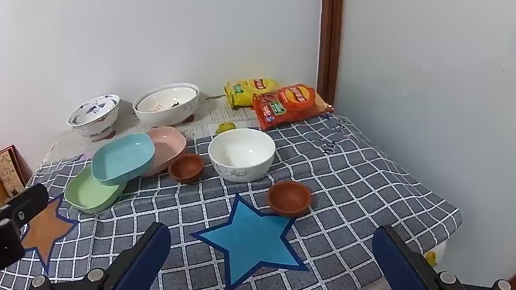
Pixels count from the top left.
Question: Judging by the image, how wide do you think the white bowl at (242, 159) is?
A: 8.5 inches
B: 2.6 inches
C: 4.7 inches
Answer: C

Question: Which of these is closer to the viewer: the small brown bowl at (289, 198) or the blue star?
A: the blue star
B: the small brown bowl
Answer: A

